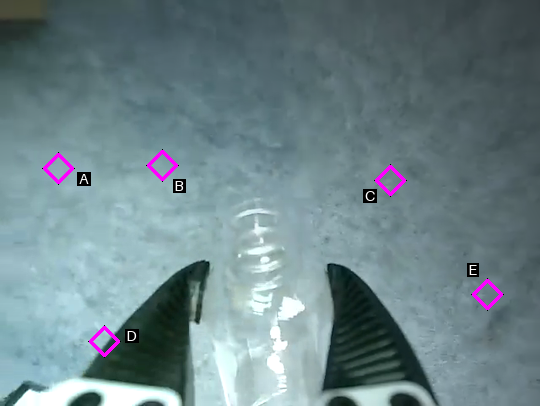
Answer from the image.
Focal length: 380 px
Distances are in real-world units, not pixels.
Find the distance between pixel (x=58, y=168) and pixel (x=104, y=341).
Around 9.7 cm, point to point.
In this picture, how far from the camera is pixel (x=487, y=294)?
I'd say 17.6 cm.
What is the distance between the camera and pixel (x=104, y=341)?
Roughly 20.2 cm from the viewpoint.
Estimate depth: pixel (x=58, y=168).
16.0 cm or so.
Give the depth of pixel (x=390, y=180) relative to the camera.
It's 15.5 cm away.
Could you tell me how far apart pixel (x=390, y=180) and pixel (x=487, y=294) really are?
~7.5 cm
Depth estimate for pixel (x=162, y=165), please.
About 15.7 cm.
